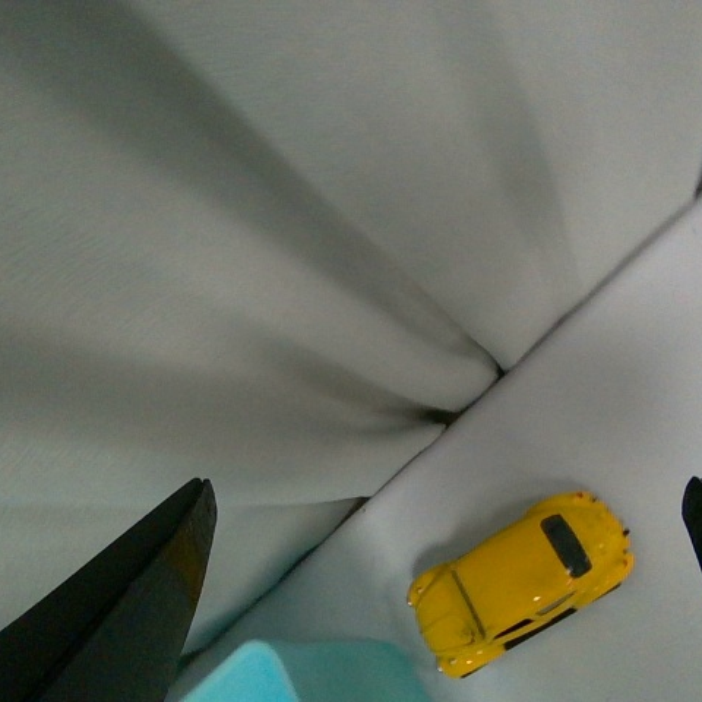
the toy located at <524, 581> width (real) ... 4.2 centimeters
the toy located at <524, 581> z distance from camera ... 23.8 centimeters
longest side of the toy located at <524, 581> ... 10.3 centimeters
